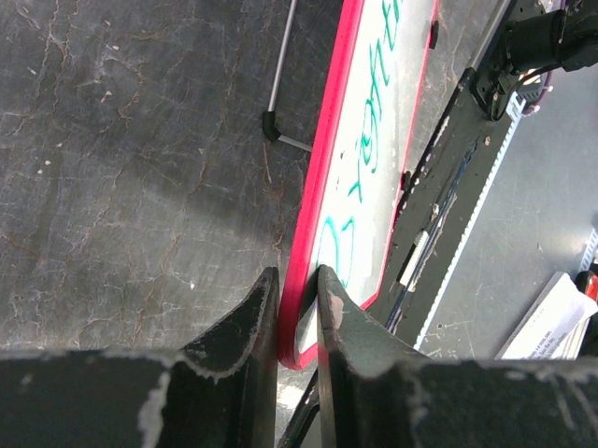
Seen from the camera, pixel 524,315 lies at a depth of 62.7 cm.
Looking at pixel 100,326 and pixel 256,321, what sits nearer the lens is pixel 256,321.
Of pixel 509,51 and pixel 53,275, the lower depth value goes to pixel 53,275.
Measured from the camera, the closer of pixel 432,338 and pixel 300,423 is pixel 300,423.
